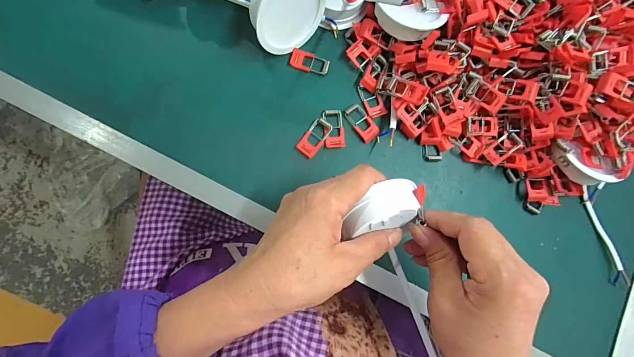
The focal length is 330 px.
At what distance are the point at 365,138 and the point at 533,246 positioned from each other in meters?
0.20

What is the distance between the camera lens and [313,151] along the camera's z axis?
308mm

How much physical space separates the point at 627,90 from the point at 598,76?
0.03 meters

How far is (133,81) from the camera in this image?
30.3 cm

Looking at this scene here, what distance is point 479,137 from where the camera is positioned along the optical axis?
32.3 cm

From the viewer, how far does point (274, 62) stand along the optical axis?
1.040 feet

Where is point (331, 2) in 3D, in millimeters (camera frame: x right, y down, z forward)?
(14, -166, 315)

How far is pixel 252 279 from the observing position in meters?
0.20

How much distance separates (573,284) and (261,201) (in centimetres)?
32.3

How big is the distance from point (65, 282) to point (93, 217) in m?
0.20

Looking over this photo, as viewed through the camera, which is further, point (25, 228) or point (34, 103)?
point (25, 228)

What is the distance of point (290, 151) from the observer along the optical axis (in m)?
0.31

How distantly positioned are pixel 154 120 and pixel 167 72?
0.154ft

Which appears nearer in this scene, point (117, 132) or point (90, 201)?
point (117, 132)

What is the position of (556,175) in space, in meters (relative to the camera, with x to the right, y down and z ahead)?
(0.227, -0.003, 0.316)

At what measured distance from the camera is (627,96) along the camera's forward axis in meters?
0.29

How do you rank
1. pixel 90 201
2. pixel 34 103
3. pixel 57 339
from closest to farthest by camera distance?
pixel 57 339, pixel 34 103, pixel 90 201

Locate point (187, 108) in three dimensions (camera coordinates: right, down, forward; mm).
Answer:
(-117, -64, 303)

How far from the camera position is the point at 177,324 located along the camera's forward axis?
0.676 feet

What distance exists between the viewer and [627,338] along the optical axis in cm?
32.9

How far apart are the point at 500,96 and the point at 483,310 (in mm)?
196

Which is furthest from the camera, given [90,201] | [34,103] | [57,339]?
[90,201]
